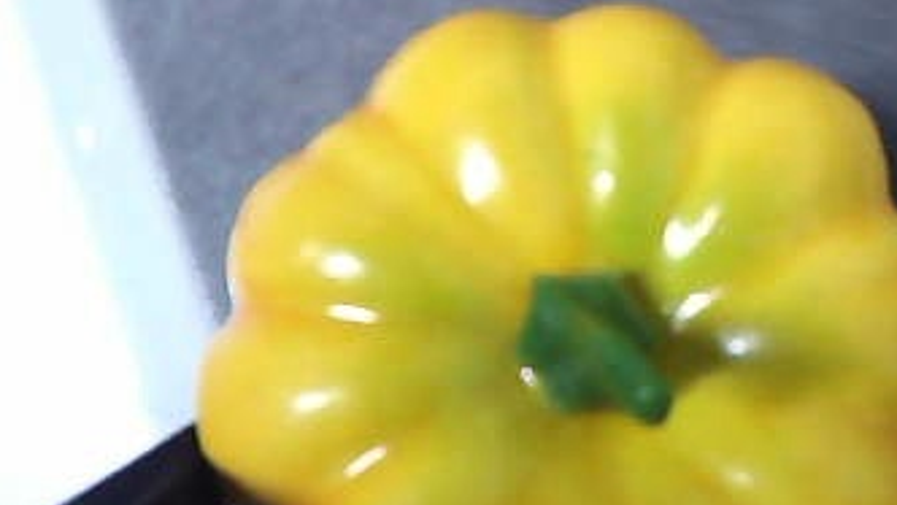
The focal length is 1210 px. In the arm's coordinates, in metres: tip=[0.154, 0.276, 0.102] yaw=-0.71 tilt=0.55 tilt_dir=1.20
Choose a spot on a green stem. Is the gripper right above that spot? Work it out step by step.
Green stem: pixel (593, 330)
Spot straight below the gripper: (590, 458)
Error right in the image ≈ 0.005 m
Error up in the image ≈ 0.012 m
Image right, in the arm's axes = (cos(yaw), sin(yaw)) = (cos(-0.71), sin(-0.71)) = (0.758, -0.652)
Image up, in the arm's axes = (-sin(yaw), cos(yaw)) = (0.652, 0.758)
Move = error right · image right + error up · image up = 0.005 · (0.758, -0.652) + 0.012 · (0.652, 0.758) = (0.012, 0.006) m
Goal = tip + move = (0.154, 0.276) + (0.012, 0.006) = (0.166, 0.282) m
Distance to move = √(0.012² + 0.006²) = 0.013 m
Lined up (within 0.02 m)? 0.013 < 0.02, so yes
